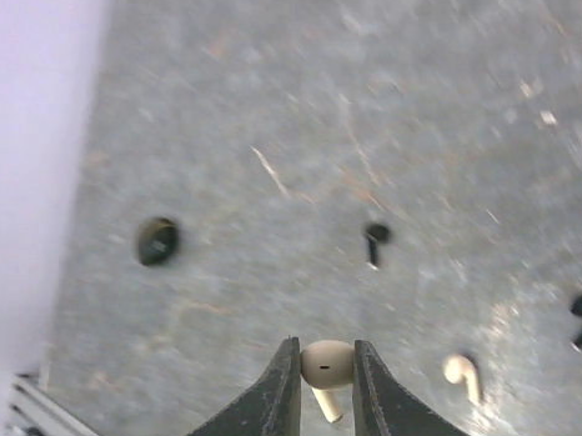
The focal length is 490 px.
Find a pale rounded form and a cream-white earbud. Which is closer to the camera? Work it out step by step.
Pale rounded form: pixel (326, 359), depth ≈ 14.8 cm
Cream-white earbud: pixel (458, 367), depth ≈ 30.2 cm
Compare the depths: 14.8 < 30.2
Answer: pale rounded form
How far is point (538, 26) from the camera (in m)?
0.30
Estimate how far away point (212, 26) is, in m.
0.50
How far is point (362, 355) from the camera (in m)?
0.13
